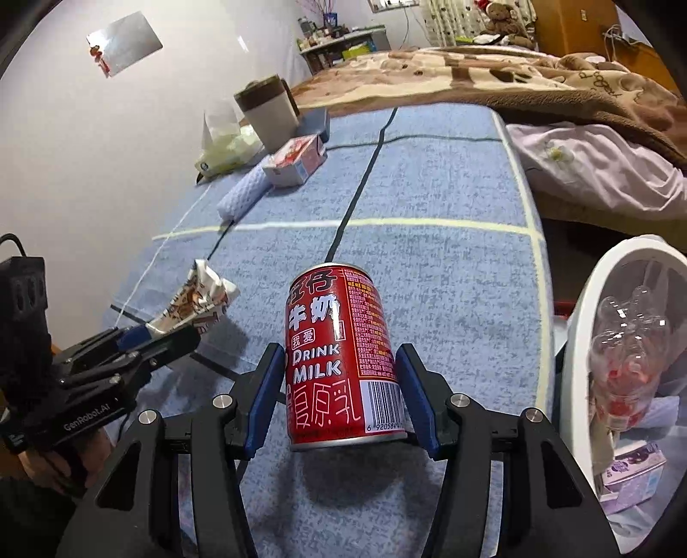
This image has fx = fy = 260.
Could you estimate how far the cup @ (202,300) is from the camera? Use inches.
6.4 in

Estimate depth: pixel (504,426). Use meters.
0.064 m

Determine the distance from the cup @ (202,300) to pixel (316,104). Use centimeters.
77.1 cm

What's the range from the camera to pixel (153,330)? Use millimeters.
157 mm

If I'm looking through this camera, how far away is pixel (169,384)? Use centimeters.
19.6 cm

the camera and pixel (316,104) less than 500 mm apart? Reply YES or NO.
NO

